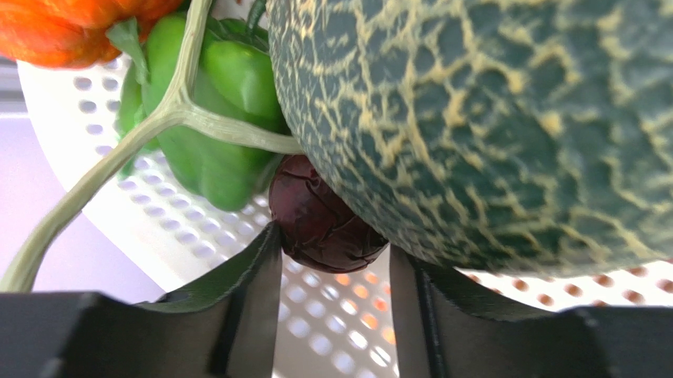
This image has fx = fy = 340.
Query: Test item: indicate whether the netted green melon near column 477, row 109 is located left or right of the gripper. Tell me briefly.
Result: Right.
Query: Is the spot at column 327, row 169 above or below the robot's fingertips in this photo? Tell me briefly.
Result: The spot at column 327, row 169 appears above the robot's fingertips in the photo.
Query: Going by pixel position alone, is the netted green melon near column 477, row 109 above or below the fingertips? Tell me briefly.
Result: The netted green melon near column 477, row 109 appears above the fingertips in the image.
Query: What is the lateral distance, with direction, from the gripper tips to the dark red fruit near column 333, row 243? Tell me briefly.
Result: For the dark red fruit near column 333, row 243: 0.2 cm left.
